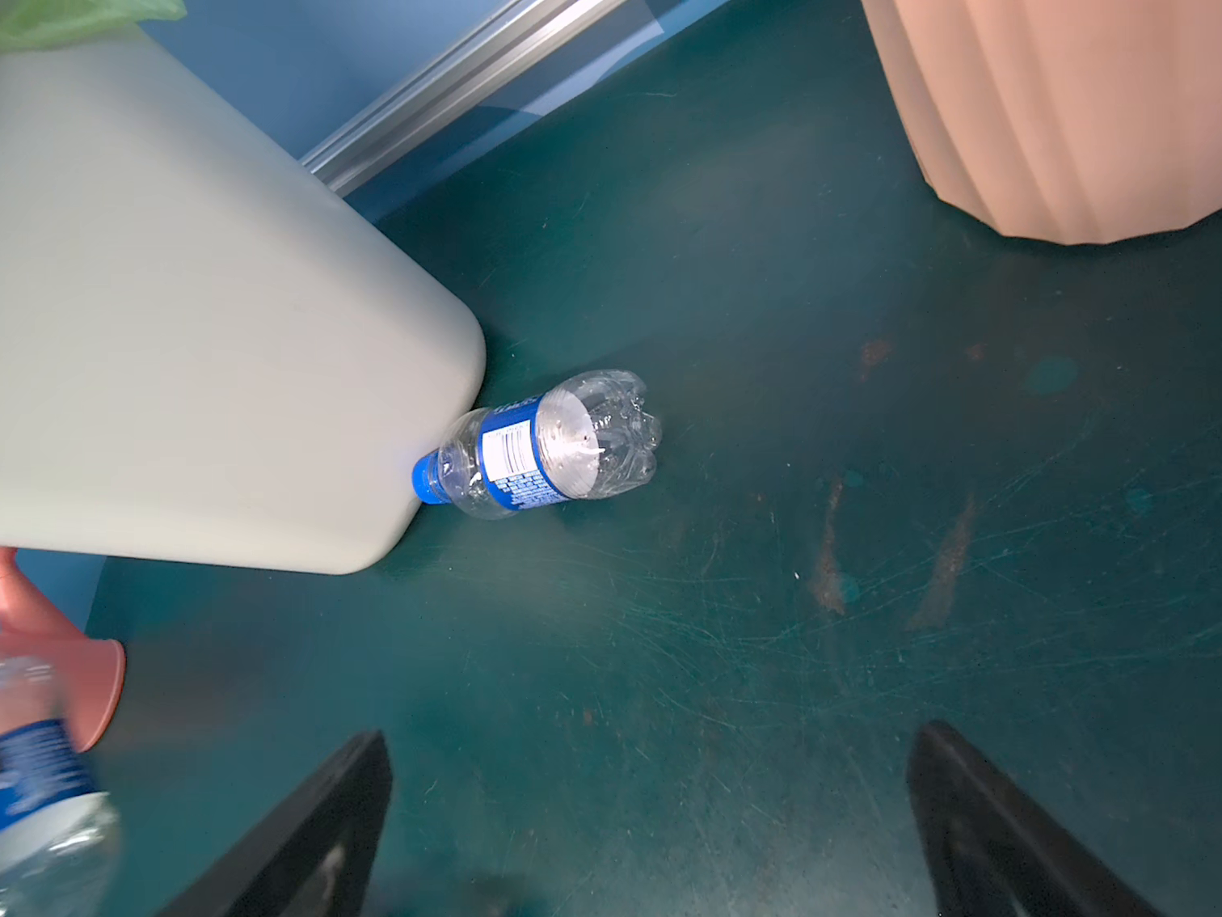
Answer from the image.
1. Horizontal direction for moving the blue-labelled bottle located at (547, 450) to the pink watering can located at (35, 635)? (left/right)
Left.
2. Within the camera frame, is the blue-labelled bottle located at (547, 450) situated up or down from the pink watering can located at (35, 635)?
Up.
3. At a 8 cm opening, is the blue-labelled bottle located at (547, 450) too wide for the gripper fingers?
Nope.
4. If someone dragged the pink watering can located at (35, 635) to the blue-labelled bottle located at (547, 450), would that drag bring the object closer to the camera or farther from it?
Closer.
